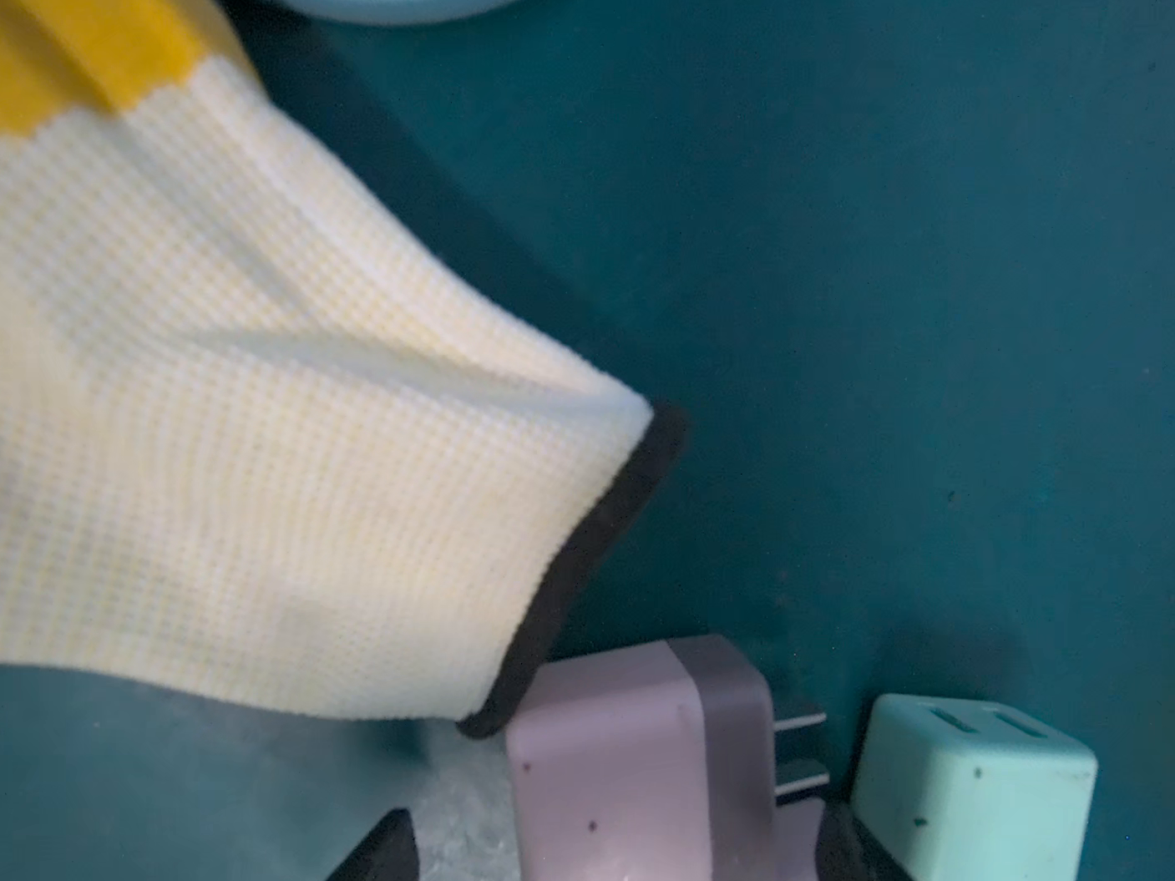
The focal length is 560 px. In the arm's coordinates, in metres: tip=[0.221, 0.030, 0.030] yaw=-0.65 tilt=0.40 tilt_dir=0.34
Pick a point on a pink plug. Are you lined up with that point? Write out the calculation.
Pink plug: at (624, 787)
Where the gripper would land: (619, 798)
Offset right in the image ≈ 0.000 m
Offset up in the image ≈ 0.005 m
Image right, in the arm's axes = (cos(yaw), sin(yaw)) = (cos(-0.65), sin(-0.65)) = (0.796, -0.605)
Image up, in the arm's axes = (-sin(yaw), cos(yaw)) = (0.605, 0.796)
Move = offset right · image right + offset up · image up = 0.000 · (0.796, -0.605) + 0.005 · (0.605, 0.796) = (0.003, 0.004) m
New position = tip + move = (0.221, 0.030) + (0.003, 0.004) = (0.224, 0.034) m
Distance to move = √(0.003² + 0.004²) = 0.005 m
Lined up (within 0.02 m)? 0.005 < 0.02, so yes
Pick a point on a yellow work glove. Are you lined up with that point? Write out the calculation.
Yellow work glove: at (173, 430)
Where the gripper would land: (619, 798)
Offset right in the image ≈ -0.055 m
Offset up in the image ≈ 0.060 m
Image right, in the arm's axes = (cos(yaw), sin(yaw)) = (cos(-0.65), sin(-0.65)) = (0.796, -0.605)
Image up, in the arm's axes = (-sin(yaw), cos(yaw)) = (0.605, 0.796)
Move = offset right · image right + offset up · image up = -0.055 · (0.796, -0.605) + 0.060 · (0.605, 0.796) = (-0.007, 0.081) m
New position = tip + move = (0.221, 0.030) + (-0.007, 0.081) = (0.214, 0.111) m
Distance to move = √((-0.007)² + 0.081²) = 0.081 m
Lined up (within 0.02 m)? 0.081 ≥ 0.02, so no
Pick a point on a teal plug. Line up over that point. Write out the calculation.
Teal plug: at (979, 803)
Where the gripper would land: (619, 798)
Offset right in the image ≈ 0.071 m
Offset up in the image ≈ -0.010 m
Image right, in the arm's axes = (cos(yaw), sin(yaw)) = (cos(-0.65), sin(-0.65)) = (0.796, -0.605)
Image up, in the arm's axes = (-sin(yaw), cos(yaw)) = (0.605, 0.796)
Move = offset right · image right + offset up · image up = 0.071 · (0.796, -0.605) + (-0.010) · (0.605, 0.796) = (0.050, -0.051) m
New position = tip + move = (0.221, 0.030) + (0.050, -0.051) = (0.271, -0.021) m
Distance to move = √(0.050² + (-0.051)²) = 0.071 m
Lined up to begin with (within 0.02 m)? 0.071 ≥ 0.02, so no
